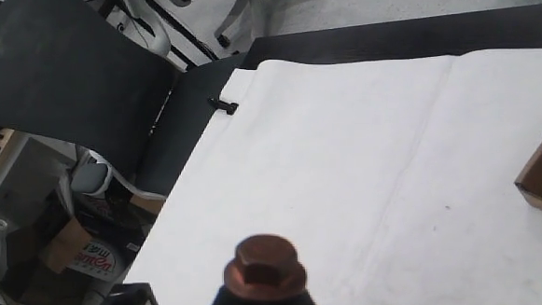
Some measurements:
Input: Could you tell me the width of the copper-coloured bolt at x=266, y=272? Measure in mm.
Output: 19 mm
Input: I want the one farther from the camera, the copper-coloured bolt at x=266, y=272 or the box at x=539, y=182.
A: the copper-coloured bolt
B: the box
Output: B
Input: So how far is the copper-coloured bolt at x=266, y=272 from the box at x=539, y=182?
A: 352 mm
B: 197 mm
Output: A
